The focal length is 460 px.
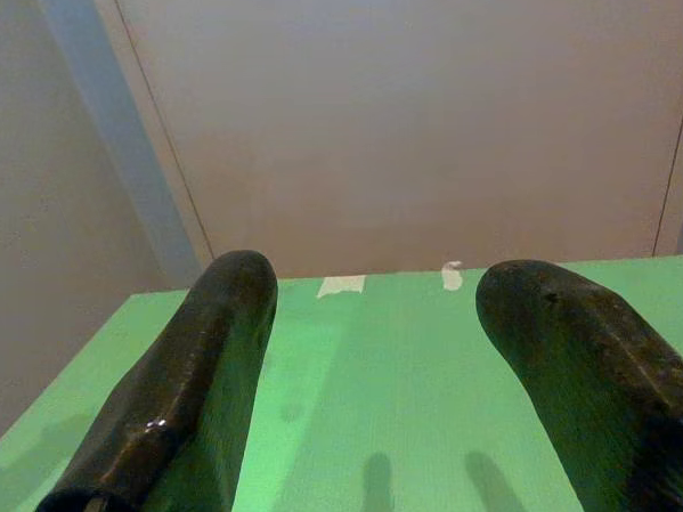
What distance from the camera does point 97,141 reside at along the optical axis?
84.7 centimetres

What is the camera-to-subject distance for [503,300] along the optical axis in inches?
3.70

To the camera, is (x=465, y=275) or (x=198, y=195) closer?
(x=465, y=275)

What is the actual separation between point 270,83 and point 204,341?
756mm

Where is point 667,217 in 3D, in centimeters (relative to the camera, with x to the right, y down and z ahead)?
(54.1, -6.4, 75.8)

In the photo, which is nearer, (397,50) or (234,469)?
(234,469)

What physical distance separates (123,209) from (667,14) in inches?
36.99

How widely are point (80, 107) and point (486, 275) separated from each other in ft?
2.971

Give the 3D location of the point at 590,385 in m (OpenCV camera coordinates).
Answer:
(0.037, 0.019, 0.068)

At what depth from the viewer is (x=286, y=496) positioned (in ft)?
0.884

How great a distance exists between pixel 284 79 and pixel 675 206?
2.210ft

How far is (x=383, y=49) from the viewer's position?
0.696 m

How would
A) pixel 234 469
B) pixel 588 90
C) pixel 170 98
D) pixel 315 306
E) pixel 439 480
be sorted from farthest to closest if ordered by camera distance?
1. pixel 170 98
2. pixel 588 90
3. pixel 315 306
4. pixel 439 480
5. pixel 234 469

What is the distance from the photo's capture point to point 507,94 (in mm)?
700

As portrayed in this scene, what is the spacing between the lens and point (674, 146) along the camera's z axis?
702 mm

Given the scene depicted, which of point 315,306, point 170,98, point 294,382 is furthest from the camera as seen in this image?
point 170,98

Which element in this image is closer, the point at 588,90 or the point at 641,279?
the point at 641,279

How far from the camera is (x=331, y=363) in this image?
365 mm

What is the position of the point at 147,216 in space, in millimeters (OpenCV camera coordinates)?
(-391, -81, 934)

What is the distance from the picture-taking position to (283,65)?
2.416 feet

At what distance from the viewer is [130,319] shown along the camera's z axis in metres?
0.477

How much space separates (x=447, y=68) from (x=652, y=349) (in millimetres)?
708

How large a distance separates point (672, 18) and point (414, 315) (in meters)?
0.577
